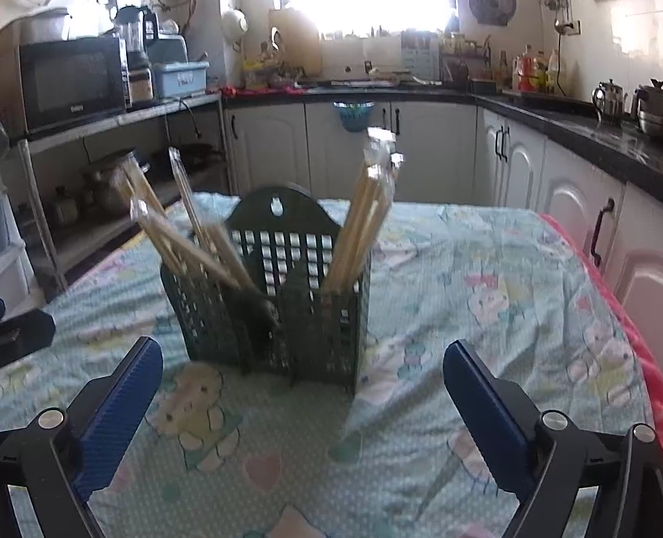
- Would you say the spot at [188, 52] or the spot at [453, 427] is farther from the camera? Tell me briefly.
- The spot at [188, 52].
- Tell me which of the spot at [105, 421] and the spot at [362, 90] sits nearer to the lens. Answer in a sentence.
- The nearer one is the spot at [105, 421].
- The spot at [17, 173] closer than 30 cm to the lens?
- No
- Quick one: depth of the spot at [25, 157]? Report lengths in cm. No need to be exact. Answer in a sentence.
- Its depth is about 65 cm.
